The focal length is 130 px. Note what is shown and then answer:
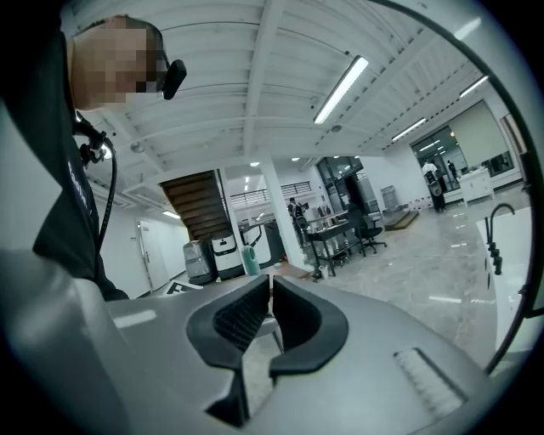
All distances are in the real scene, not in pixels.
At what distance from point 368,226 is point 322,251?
4.922 feet

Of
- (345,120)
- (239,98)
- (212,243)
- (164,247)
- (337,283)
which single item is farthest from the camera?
(164,247)

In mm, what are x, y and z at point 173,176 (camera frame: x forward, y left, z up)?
(2079, 1902, 644)

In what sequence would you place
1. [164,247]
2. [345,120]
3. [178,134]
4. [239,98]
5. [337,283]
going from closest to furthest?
[239,98]
[178,134]
[337,283]
[345,120]
[164,247]

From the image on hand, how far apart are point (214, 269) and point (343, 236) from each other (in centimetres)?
314.1

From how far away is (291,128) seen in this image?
2213mm

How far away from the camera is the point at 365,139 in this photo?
2949 millimetres

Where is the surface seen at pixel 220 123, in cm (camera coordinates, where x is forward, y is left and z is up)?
(165.9, 78.8, 130.8)

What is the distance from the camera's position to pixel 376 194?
3.867 meters

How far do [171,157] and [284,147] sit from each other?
2287 millimetres

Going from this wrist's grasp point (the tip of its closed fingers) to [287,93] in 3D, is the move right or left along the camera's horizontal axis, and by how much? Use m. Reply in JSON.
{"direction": "right", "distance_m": 0.220}

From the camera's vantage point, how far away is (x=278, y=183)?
8.072ft

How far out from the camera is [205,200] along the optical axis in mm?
3046

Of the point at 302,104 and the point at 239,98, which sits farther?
the point at 302,104

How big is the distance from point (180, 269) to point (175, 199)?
3.231 m

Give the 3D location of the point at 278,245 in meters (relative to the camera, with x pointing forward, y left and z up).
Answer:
(2.616, -0.121, -0.738)

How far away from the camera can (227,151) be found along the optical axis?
7.750 ft

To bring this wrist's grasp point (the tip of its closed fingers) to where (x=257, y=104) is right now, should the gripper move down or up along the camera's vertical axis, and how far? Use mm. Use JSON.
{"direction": "up", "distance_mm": 1393}

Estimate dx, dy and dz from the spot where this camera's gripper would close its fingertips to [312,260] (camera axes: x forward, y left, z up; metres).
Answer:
(2.555, -0.887, -1.069)

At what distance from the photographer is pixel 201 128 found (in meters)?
1.620

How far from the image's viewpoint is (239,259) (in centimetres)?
282.0

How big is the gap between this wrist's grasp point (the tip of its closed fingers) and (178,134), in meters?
2.334

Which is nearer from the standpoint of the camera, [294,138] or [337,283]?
[337,283]

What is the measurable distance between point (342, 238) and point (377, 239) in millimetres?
1355

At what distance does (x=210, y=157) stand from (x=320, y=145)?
257.9cm

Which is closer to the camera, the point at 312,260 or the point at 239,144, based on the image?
the point at 239,144

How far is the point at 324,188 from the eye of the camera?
4522 mm
